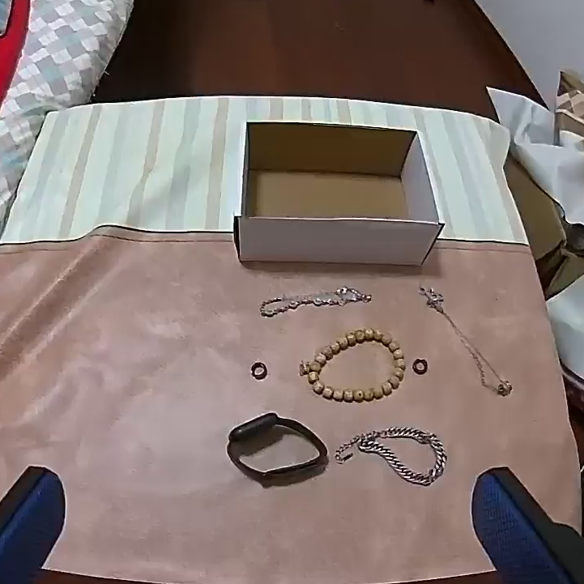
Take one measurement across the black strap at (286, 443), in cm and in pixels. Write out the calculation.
Actual span ~ 7.6 cm
Endpoints: (228, 452), (320, 439)
Span in the image = sqrt((320 - 228)**2 + (452 - 439)**2) = 93 px
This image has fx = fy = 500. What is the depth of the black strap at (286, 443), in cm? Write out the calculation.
Depth = focal length * actual span / span in the image = 500 * 7.6 / 93 = 40.9 cm
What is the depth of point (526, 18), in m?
1.130
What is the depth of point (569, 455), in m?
0.395
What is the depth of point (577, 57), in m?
0.955
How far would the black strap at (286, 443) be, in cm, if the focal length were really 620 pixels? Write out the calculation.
Depth = focal length * actual span / span in the image = 620 * 7.6 / 93 = 50.7 cm
